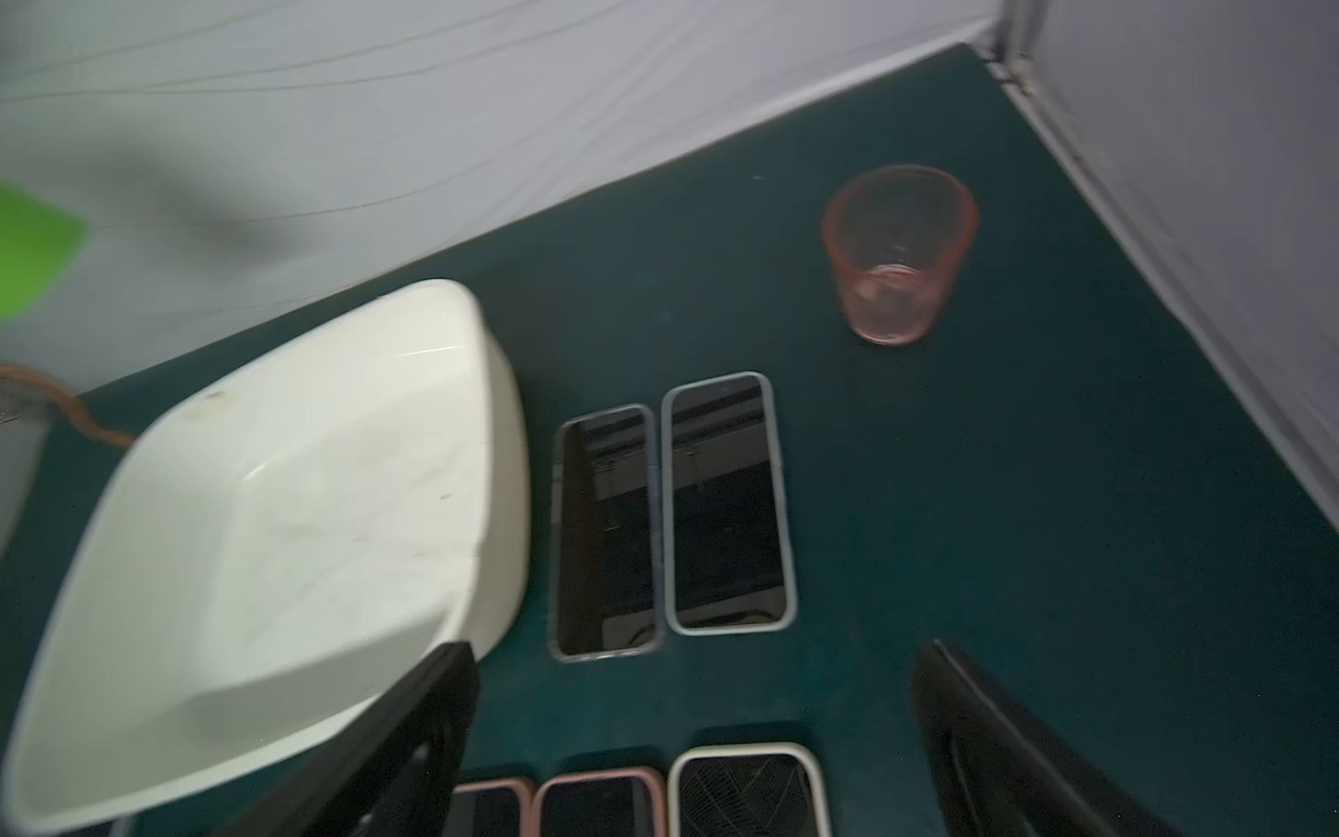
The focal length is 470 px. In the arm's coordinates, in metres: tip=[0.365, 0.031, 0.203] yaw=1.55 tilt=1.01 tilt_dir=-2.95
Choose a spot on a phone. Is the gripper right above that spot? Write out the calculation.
Phone: at (727, 538)
Spot straight below the gripper: (790, 689)
Offset right in the image ≈ -0.030 m
Offset up in the image ≈ 0.074 m
Image right, in the arm's axes = (cos(yaw), sin(yaw)) = (cos(1.55), sin(1.55)) = (0.021, 1.000)
Image up, in the arm's axes = (-sin(yaw), cos(yaw)) = (-1.000, 0.021)
Move = offset right × image right + offset up × image up = -0.030 × (0.021, 1.000) + 0.074 × (-1.000, 0.021) = (-0.075, -0.028) m
Goal = tip + move = (0.365, 0.031) + (-0.075, -0.028) = (0.290, 0.003) m
Length of the move = √((-0.075)² + (-0.028)²) = 0.080 m
Lined up (within 0.02 m)? 0.080 ≥ 0.02, so no
